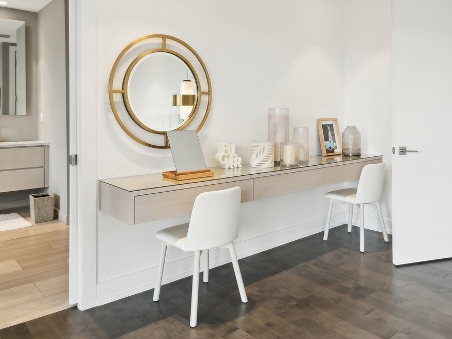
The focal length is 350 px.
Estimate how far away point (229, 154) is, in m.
2.76
